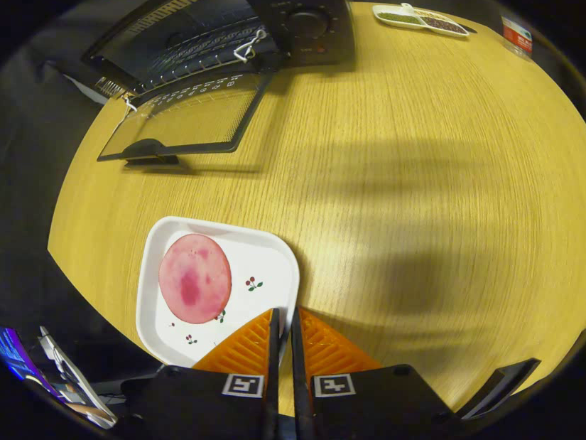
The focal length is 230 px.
* **closer to viewer the spot at pixel (347,362) vs the spot at pixel (425,307):** spot at pixel (347,362)
* **viewer distance to the spot at pixel (214,266) (inches):** 6.8
* **the spot at pixel (96,236) z-depth (inches):** 10.4
